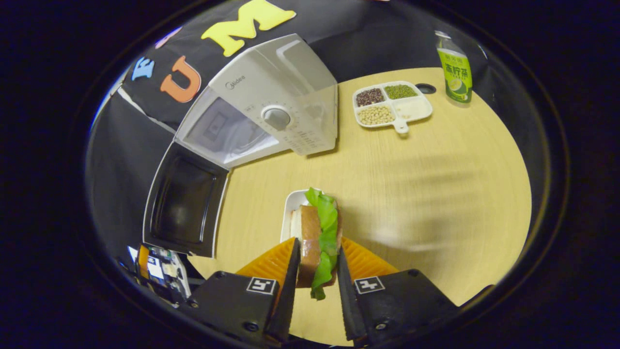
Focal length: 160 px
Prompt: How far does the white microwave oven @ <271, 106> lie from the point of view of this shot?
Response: 7.2 inches

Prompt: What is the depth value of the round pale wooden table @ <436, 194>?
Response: 6.1 inches

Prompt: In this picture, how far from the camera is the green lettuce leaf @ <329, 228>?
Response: 4.4 inches

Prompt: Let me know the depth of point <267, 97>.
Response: 6.6 inches

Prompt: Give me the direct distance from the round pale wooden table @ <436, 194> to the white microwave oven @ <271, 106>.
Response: 10.2 inches

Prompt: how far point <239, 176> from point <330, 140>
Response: 13.2 inches

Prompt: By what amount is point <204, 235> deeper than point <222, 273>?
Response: 12.4 inches

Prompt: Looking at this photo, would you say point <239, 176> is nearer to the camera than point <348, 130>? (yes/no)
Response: No

